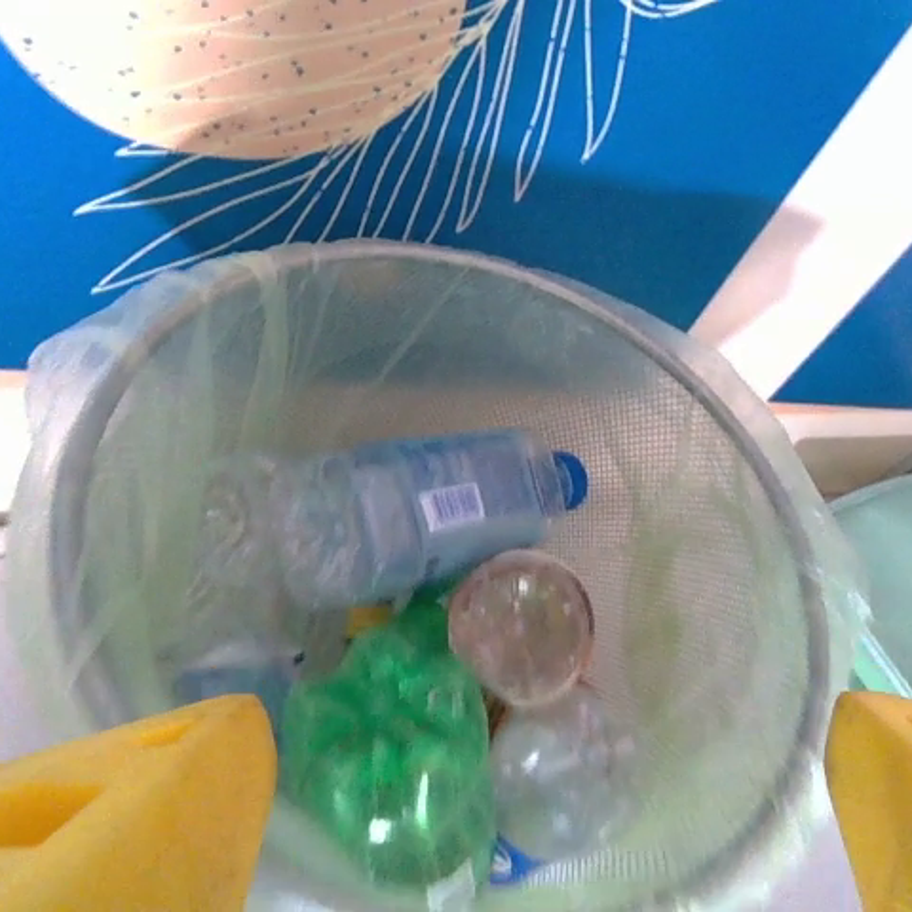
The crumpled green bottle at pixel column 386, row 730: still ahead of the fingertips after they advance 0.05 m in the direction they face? Yes
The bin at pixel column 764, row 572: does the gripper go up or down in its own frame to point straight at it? Down
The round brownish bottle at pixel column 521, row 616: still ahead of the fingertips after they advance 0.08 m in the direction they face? Yes
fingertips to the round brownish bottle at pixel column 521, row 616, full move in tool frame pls Left 0.8 cm / down 10.3 cm / forward 15.5 cm
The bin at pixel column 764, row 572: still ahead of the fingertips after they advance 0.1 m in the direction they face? Yes
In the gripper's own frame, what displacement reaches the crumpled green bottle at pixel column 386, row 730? Left 4.5 cm / down 8.9 cm / forward 8.6 cm
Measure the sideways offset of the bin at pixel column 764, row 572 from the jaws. Right 9.0 cm
